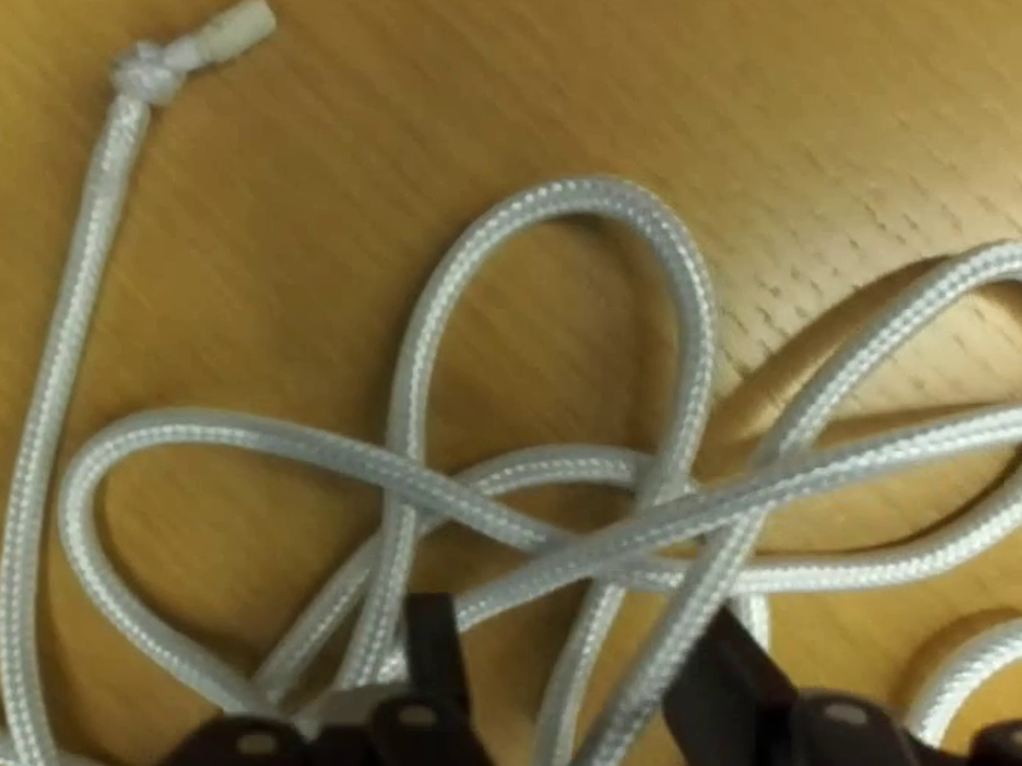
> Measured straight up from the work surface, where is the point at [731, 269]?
Relative to the work surface, the height of the point at [731, 269] is 0.0 centimeters.
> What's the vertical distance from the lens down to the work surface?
The camera is 19.3 centimeters above the work surface.
